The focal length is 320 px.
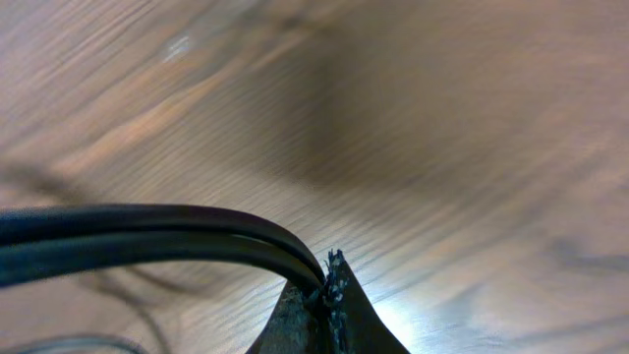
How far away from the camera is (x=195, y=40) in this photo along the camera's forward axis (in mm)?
214

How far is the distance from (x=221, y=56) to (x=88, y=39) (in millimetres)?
101

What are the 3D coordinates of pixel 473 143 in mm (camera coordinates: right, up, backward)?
(96, 19, -188)

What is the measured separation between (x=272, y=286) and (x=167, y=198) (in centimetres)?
8.9

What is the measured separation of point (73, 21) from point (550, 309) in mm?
361

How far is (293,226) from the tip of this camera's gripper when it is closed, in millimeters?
104

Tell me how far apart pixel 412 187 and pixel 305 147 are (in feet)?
0.227

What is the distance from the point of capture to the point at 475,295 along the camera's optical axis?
7.17 inches

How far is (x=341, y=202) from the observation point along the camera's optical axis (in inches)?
7.68

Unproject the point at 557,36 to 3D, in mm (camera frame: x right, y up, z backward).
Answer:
(145, 81, -186)

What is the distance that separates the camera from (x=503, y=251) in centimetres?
18.2

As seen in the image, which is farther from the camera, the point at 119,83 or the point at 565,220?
the point at 119,83

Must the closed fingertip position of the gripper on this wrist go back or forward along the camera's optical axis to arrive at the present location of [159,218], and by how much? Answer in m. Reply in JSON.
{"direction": "back", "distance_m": 0.035}

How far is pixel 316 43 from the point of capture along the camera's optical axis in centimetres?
20.3

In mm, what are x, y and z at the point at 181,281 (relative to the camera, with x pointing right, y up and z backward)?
(-84, -68, -204)

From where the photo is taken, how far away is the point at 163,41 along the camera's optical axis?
217 mm

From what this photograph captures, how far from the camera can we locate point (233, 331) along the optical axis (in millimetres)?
198

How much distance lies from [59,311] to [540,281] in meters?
0.303

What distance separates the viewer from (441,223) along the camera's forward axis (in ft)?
0.613

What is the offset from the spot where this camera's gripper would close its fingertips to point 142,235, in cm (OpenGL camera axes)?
(-3.0, 2.4, 3.8)

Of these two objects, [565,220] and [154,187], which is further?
[154,187]

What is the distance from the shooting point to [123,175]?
0.214 meters

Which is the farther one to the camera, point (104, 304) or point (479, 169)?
point (104, 304)

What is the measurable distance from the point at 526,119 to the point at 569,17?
2.58 inches

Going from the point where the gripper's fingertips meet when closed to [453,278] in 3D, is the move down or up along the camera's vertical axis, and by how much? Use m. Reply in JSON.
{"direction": "down", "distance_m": 0.025}
